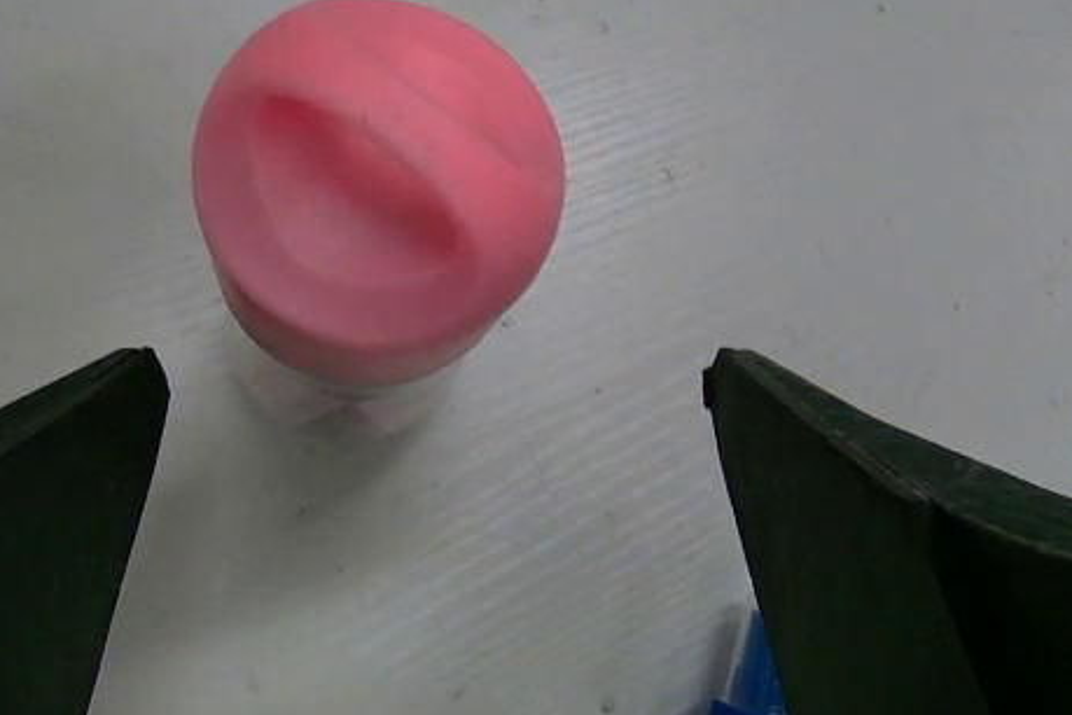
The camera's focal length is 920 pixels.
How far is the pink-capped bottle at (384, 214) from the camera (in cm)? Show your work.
Actual size ≈ 3.7 cm
Endpoints: (199, 214), (559, 214)
Size in the image = 559 - 199 = 360 px
Distance = focal length · actual size / size in the image = 920 · 3.7 / 360 = 9.5 cm
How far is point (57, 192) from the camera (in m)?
0.210
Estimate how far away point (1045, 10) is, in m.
0.270
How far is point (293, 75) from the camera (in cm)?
8.9
